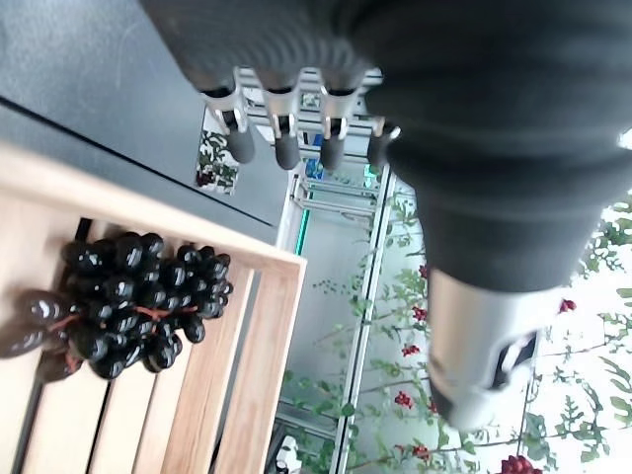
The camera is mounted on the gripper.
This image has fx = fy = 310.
* **camera depth of point x=189, y=374:** 14.2 in
* **spatial distance point x=35, y=263 to point x=389, y=155:** 8.7 in
* **camera range to point x=389, y=155:** 2.7 in
* **point x=442, y=358 z-depth:** 3.0 in
